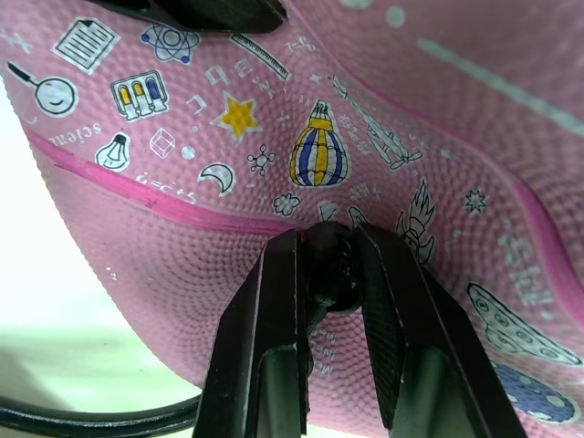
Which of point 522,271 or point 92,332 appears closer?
point 522,271

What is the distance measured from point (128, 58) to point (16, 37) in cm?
1.9

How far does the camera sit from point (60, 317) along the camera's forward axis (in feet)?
0.452

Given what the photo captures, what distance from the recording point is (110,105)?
70 millimetres

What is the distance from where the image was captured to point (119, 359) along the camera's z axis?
0.458ft

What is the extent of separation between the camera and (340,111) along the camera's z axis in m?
0.086

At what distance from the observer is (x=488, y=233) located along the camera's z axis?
2.61 inches

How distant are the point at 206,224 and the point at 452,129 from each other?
0.055 metres

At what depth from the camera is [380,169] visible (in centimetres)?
9.0

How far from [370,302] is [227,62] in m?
0.061

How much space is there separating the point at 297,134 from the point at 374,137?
0.062ft

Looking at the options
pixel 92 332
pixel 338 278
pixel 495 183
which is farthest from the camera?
pixel 92 332

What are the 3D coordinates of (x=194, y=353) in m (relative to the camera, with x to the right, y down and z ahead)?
(-0.028, 0.039, 0.103)

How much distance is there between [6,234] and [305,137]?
0.125 meters

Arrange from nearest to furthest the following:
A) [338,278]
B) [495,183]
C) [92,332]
[495,183], [338,278], [92,332]

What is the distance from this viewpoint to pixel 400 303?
0.065 metres

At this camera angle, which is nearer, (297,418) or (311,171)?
(297,418)

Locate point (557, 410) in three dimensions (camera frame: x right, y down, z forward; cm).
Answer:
(5.6, 4.1, 7.5)

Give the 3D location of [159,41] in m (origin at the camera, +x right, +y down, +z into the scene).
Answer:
(-0.026, -0.034, 0.069)

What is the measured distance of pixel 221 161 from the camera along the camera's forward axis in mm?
79

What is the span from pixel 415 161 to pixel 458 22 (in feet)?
0.097

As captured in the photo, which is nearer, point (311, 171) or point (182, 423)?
point (311, 171)

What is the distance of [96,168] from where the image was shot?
0.238 ft
